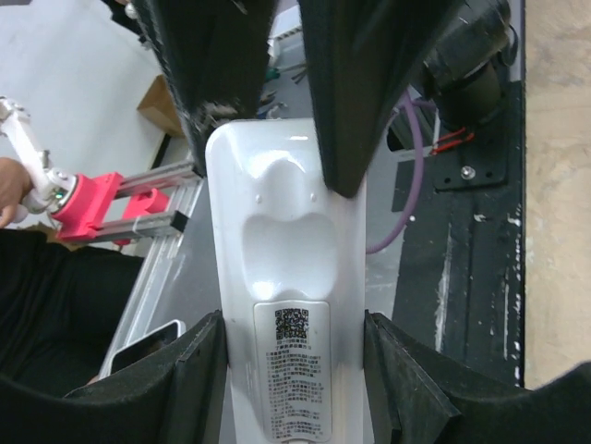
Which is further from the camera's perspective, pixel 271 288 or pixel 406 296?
pixel 406 296

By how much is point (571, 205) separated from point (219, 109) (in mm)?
329

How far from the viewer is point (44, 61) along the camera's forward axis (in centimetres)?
159.8

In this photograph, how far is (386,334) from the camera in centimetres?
10.2

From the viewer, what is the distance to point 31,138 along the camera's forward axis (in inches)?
25.97

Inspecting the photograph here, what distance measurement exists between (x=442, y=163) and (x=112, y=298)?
2.069ft

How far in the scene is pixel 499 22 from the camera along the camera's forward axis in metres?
0.32

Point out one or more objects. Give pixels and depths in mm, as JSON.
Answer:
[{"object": "label", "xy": [293, 375], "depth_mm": 127}]

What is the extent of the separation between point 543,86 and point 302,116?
0.32m

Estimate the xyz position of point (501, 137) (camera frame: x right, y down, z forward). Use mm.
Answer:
(206, -84, 394)

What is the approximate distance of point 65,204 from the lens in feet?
2.39

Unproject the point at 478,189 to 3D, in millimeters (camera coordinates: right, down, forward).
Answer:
(180, -32, 389)

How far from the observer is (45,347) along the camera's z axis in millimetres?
755

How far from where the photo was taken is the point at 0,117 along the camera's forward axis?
621mm

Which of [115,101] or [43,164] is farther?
[115,101]

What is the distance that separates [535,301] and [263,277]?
0.29 metres

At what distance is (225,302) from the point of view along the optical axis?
12.8 centimetres

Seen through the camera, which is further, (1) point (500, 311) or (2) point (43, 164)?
(2) point (43, 164)
